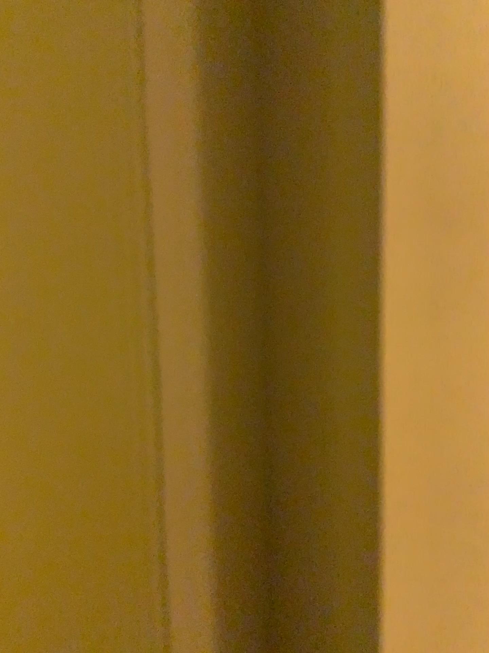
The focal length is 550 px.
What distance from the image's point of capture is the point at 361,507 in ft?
1.66

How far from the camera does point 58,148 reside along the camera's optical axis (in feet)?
1.80

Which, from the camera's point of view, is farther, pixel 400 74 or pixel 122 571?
pixel 122 571

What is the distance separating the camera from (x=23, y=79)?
0.58m

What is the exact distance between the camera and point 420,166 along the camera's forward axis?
1.57 feet

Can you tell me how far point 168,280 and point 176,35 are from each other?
0.20m

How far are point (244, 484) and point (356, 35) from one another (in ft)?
1.37

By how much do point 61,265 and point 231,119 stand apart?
0.22m

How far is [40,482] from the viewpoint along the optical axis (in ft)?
2.14

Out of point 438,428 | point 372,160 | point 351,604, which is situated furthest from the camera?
point 438,428

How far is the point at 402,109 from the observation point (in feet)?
1.58

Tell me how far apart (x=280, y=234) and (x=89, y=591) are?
436mm

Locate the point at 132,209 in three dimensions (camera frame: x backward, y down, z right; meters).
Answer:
(-0.48, -0.10, -0.10)

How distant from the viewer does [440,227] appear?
599mm

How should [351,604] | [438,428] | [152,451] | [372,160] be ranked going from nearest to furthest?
[372,160] < [152,451] < [351,604] < [438,428]

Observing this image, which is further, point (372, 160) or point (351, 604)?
point (351, 604)

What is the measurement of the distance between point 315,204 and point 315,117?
0.25ft

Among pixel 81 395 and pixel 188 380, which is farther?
pixel 81 395

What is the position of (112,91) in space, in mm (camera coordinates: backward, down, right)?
(-476, -196, -114)

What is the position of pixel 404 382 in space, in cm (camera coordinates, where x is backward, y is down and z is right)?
(-49, 6, 14)

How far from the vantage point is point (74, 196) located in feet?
1.74

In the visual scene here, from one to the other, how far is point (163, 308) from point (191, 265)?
0.21 feet

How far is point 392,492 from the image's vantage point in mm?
555
